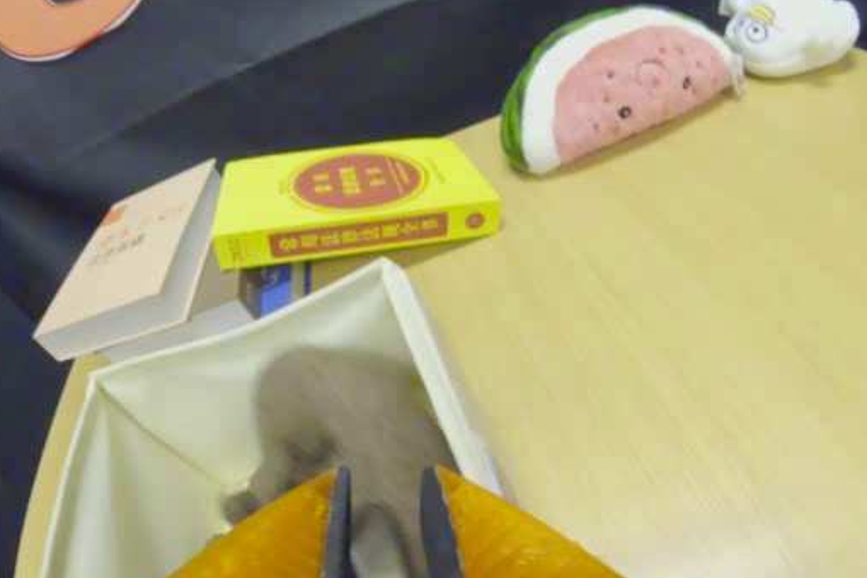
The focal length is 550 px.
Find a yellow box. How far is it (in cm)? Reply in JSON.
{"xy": [363, 196], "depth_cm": 50.5}
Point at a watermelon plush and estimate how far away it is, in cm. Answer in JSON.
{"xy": [622, 74], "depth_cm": 51.2}
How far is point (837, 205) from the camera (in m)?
0.361
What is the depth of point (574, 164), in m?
0.586
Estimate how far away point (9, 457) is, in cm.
68.6
